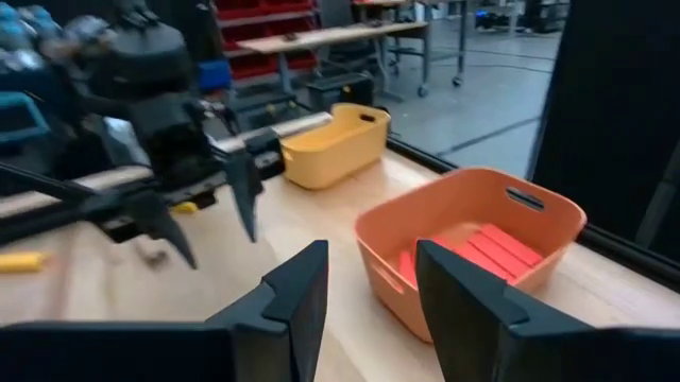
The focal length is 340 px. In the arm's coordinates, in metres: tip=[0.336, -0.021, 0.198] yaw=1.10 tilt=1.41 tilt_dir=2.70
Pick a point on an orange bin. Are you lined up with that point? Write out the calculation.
Orange bin: pixel (478, 197)
Where the gripper would land if lowered straight down: below the image
Gap right in the image ≈ 0.130 m
Gap up in the image ≈ 0.280 m
Image right, in the arm's axes = (cos(yaw), sin(yaw)) = (cos(1.10), sin(1.10)) = (0.454, 0.891)
Image up, in the arm's axes = (-sin(yaw), cos(yaw)) = (-0.891, 0.454)
Move = gap right * image right + gap up * image up = 0.130 * (0.454, 0.891) + 0.280 * (-0.891, 0.454) = (-0.190, 0.243) m
Target = tip + move = (0.336, -0.021) + (-0.190, 0.243) = (0.146, 0.222) m
Distance to move = sqrt((-0.190)^2 + 0.243^2) = 0.308 m
Lined up (within 0.02 m)? 0.308 >= 0.02, so no
